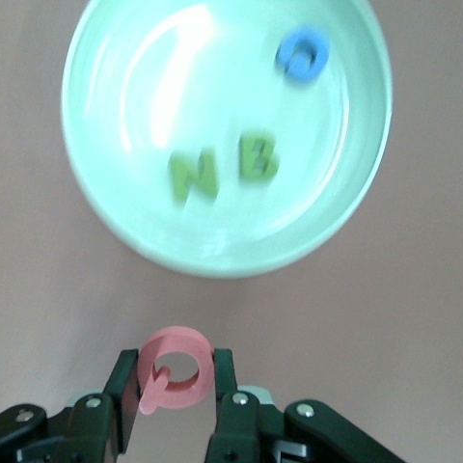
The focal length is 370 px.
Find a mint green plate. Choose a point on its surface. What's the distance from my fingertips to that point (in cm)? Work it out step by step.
Where the fingertips would meet: at (175, 368), depth ≈ 16.4 cm
Mint green plate: at (166, 77), depth ≈ 23.6 cm
Ahead = object depth − fingertip depth = 23.6 − 16.4 = 7.2 cm
Right of the fingertips ≈ -1.1 cm
Down from the fingertips ≈ -15.8 cm
Distance = √(ahead² + right² + down²) = √(7.2² + (-1.1)² + (-15.8)²) = 17.4 cm
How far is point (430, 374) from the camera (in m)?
0.297
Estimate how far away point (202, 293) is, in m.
0.267
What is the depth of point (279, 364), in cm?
28.3
